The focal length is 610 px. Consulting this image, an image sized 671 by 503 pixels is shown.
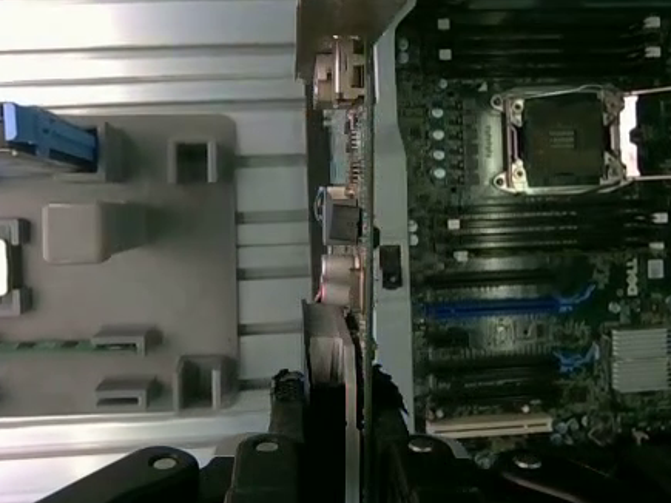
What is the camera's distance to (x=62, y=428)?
1.421 feet

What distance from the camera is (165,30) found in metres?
0.42

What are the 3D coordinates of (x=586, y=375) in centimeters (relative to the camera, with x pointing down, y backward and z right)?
(8.9, -44.8, 18.0)

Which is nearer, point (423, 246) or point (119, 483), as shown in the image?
point (119, 483)

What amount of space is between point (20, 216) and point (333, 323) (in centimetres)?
34.0

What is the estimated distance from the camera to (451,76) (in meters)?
0.42

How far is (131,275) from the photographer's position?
422mm

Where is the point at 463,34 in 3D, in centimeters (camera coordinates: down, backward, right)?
(-15.0, -41.6, 8.8)

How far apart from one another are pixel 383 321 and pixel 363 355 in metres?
0.14

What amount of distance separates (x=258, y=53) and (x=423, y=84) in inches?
4.67

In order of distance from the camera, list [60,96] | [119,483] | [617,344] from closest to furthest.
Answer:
[119,483] < [60,96] < [617,344]

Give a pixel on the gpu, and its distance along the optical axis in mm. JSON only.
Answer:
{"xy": [338, 332], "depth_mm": 146}

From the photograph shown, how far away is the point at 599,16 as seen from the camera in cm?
42.6

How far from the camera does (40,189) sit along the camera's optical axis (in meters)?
0.41

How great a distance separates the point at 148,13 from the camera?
0.41 meters

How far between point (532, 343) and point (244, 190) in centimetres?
23.2

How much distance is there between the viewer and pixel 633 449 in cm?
43.7

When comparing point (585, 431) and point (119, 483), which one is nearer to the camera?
point (119, 483)

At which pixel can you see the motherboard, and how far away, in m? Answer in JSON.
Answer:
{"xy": [556, 224], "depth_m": 0.435}
